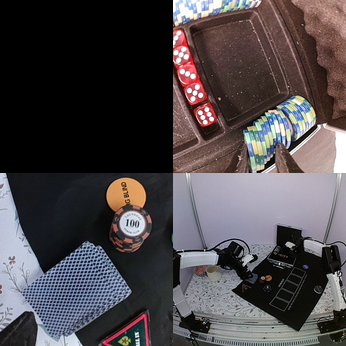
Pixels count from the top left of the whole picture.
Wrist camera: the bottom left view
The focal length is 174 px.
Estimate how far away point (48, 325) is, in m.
0.162
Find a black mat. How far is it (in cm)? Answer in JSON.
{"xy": [64, 206], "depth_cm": 21.0}
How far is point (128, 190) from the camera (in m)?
0.206
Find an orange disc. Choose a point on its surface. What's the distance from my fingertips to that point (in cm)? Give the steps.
Where the fingertips would meet: pixel (99, 321), depth ~ 9.4 cm
Orange disc: pixel (122, 190), depth ~ 20.7 cm
Ahead = object depth - fingertip depth = 20.7 - 9.4 = 11.3 cm
Right of the fingertips ~ 2.9 cm
Down from the fingertips ~ -10.5 cm
Total distance = sqrt(ahead**2 + right**2 + down**2) = sqrt(11.3**2 + 2.9**2 + (-10.5)**2) = 15.7 cm
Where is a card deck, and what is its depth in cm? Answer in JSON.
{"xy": [75, 289], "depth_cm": 16.7}
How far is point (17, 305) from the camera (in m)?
0.193
